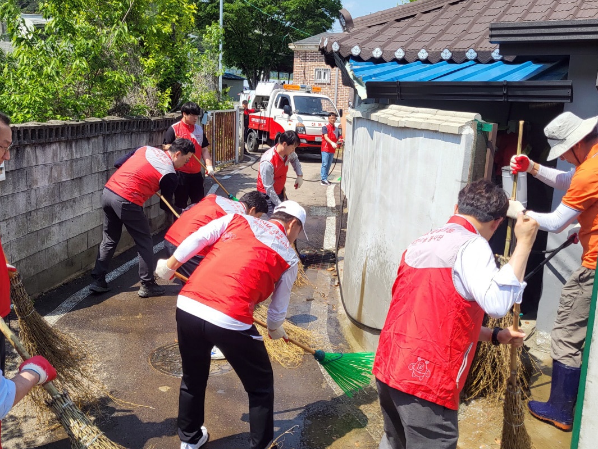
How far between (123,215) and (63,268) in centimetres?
116

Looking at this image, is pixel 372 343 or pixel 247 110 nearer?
pixel 372 343

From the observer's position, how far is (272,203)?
698 cm

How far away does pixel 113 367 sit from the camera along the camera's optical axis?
187 inches

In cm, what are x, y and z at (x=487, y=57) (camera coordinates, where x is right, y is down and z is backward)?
(190, -168, -582)

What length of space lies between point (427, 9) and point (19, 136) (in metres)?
5.09

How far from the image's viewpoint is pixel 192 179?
814 centimetres

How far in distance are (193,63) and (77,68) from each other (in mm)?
4852

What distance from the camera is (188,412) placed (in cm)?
350

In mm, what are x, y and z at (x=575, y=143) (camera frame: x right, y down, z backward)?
(1961, -576, -4063)

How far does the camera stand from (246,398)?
14.4ft

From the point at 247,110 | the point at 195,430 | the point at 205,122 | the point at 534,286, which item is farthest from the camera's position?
the point at 247,110

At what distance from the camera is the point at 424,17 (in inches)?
286

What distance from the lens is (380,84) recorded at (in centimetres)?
565

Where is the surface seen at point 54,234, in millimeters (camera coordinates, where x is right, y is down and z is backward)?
(-2683, 105, -6363)

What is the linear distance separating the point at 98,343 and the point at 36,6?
7.28m

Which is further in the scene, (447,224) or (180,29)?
(180,29)

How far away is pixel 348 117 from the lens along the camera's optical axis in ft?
37.4

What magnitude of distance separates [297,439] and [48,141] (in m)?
4.16

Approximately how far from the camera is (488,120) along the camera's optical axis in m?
6.34

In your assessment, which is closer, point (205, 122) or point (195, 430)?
point (195, 430)

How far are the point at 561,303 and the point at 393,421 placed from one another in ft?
6.73

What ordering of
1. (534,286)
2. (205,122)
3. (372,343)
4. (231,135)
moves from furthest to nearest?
1. (231,135)
2. (205,122)
3. (534,286)
4. (372,343)
